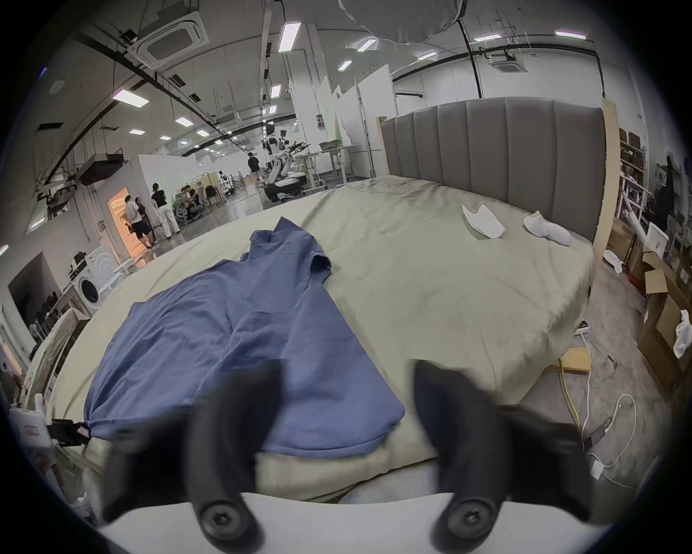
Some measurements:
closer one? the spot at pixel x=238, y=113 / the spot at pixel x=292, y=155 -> spot at pixel x=292, y=155
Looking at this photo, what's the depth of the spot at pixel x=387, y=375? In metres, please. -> 0.19
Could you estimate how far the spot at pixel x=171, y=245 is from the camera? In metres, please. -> 3.57
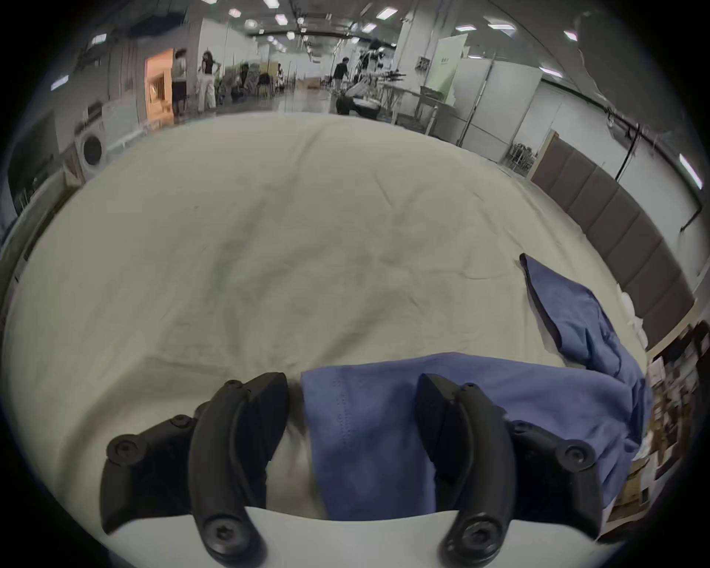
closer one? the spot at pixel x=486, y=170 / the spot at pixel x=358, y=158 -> spot at pixel x=358, y=158
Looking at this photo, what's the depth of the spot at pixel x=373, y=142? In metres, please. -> 0.35
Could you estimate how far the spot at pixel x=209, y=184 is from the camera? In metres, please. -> 0.18
